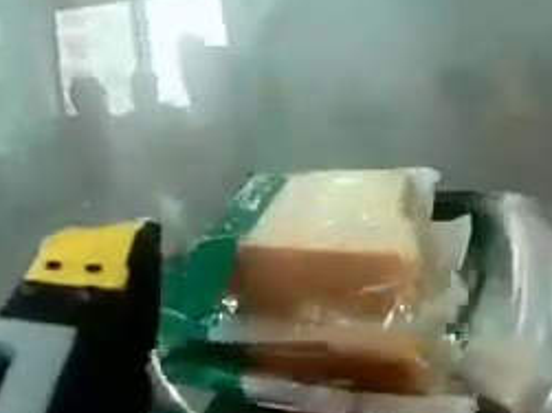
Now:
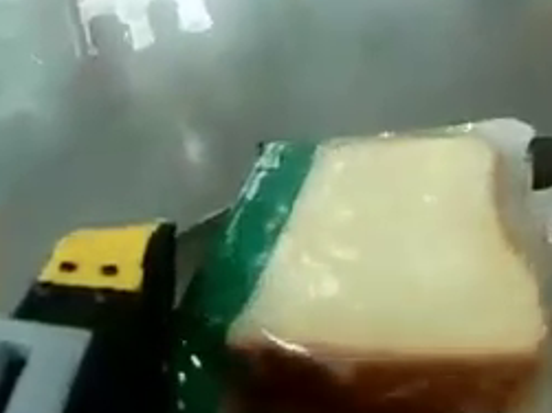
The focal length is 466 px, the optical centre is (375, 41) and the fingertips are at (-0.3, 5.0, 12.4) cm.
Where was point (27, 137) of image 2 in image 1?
[5, 179]
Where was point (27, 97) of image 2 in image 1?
[7, 141]
